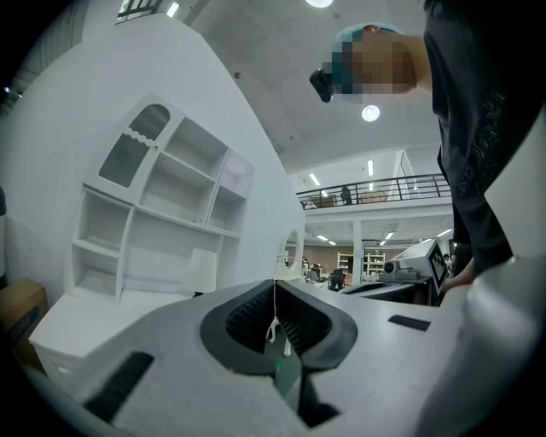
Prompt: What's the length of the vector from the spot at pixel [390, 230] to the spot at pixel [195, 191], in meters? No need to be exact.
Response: Approx. 5.84 meters.

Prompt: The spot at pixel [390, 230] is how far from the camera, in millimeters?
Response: Approx. 3844 millimeters.

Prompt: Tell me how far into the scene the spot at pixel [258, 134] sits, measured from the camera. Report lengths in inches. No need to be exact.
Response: Approx. 62 inches.

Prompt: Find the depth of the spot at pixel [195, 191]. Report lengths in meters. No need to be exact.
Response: Approx. 0.91 meters.

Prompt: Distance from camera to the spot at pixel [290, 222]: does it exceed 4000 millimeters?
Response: No.

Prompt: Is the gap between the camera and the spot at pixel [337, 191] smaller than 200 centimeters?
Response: No.

